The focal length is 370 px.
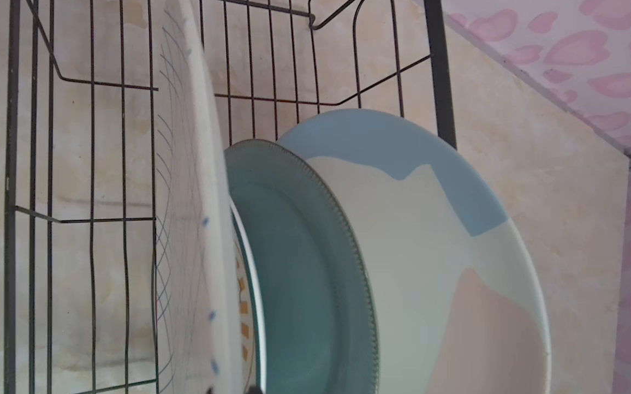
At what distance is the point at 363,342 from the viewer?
18.6cm

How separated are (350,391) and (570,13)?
23.85 inches

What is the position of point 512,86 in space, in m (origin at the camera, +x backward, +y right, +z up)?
(-0.649, 0.288, 0.158)

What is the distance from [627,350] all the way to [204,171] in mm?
892

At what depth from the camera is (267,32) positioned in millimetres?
423

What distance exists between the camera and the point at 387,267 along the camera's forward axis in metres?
0.245

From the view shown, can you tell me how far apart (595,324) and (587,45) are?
0.396 m

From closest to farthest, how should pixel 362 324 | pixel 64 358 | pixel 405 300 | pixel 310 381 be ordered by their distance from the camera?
pixel 362 324 < pixel 310 381 < pixel 405 300 < pixel 64 358

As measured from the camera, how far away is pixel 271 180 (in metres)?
0.243

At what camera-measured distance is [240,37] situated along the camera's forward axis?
1.319ft

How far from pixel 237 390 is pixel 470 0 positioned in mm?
647

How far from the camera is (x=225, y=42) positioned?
39.0 centimetres

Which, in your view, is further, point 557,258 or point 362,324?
point 557,258

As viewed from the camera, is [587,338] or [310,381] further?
[587,338]

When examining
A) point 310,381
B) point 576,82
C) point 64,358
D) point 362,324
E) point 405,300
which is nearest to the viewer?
point 362,324

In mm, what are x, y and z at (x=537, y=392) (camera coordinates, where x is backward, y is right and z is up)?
(-194, 97, -83)

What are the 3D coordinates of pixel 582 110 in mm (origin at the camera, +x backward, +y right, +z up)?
(-761, 444, 140)

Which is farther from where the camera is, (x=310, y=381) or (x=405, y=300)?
(x=405, y=300)

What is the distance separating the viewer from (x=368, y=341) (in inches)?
7.24

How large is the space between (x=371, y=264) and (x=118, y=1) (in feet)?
1.090

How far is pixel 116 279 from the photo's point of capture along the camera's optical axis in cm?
30.5

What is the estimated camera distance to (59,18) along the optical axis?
302 millimetres

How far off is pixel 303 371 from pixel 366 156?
0.134m
